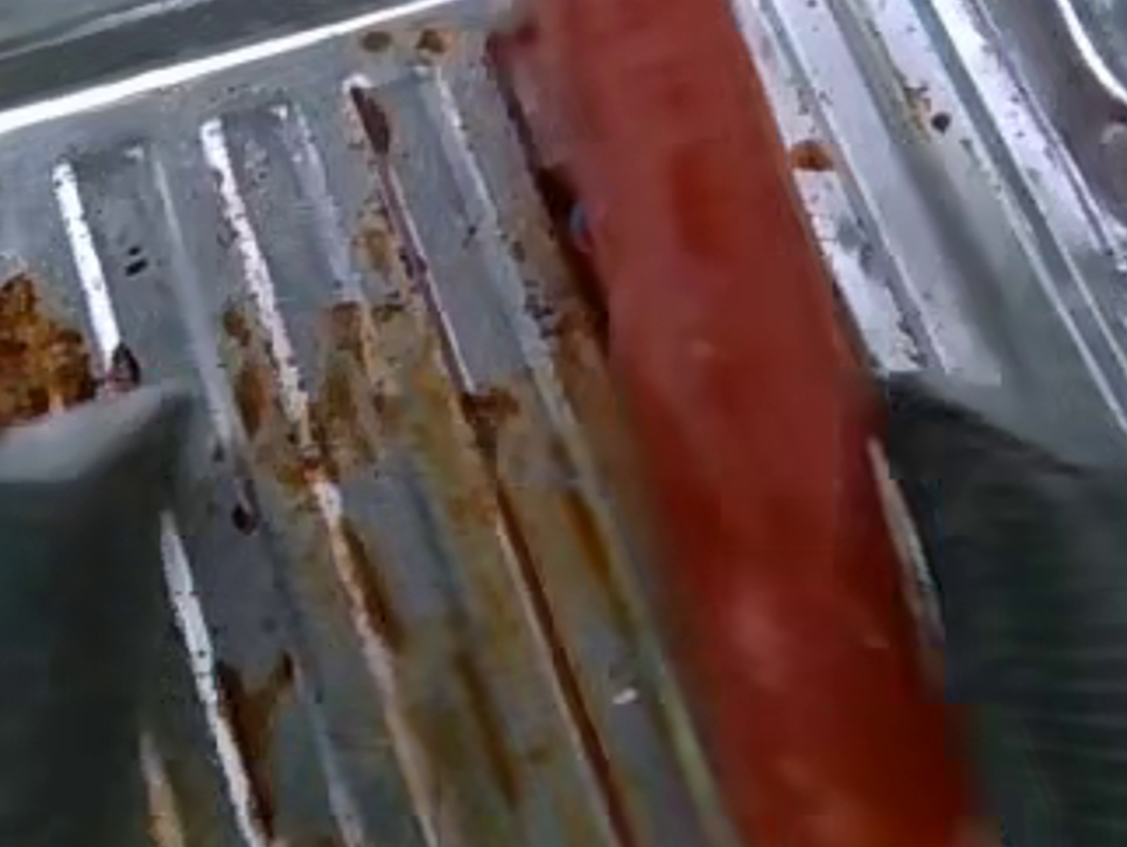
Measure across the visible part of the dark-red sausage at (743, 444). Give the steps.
Physical size ≈ 1.8 cm
Opposite edges: (645, 472), (878, 407)
Size in the image = sqrt((878 - 645)^2 + (472 - 407)^2) = 242 px
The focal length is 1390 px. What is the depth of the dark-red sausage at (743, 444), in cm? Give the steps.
Distance from the camera = focal length * physical size / size in the image = 1390 * 1.8 / 242 = 10.3 cm
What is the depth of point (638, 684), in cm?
11.0
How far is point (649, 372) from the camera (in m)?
0.103
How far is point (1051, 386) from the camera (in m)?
0.125
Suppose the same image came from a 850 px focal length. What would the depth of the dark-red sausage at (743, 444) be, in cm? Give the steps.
Distance from the camera = focal length * physical size / size in the image = 850 * 1.8 / 242 = 6.3 cm
